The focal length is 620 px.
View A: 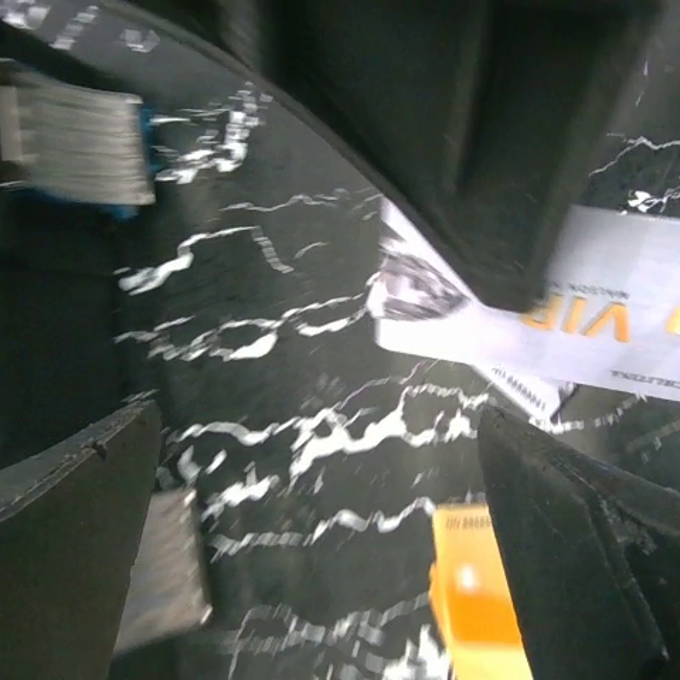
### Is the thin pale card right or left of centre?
right

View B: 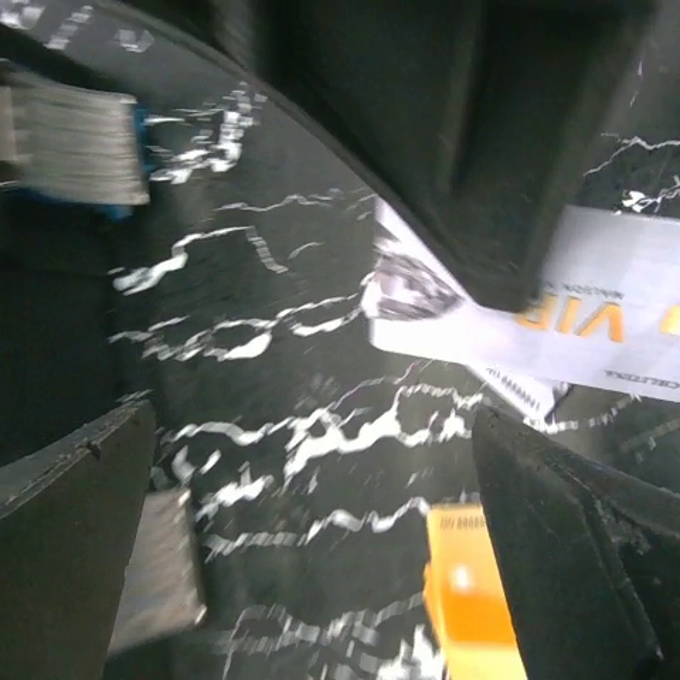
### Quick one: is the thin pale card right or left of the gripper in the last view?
right

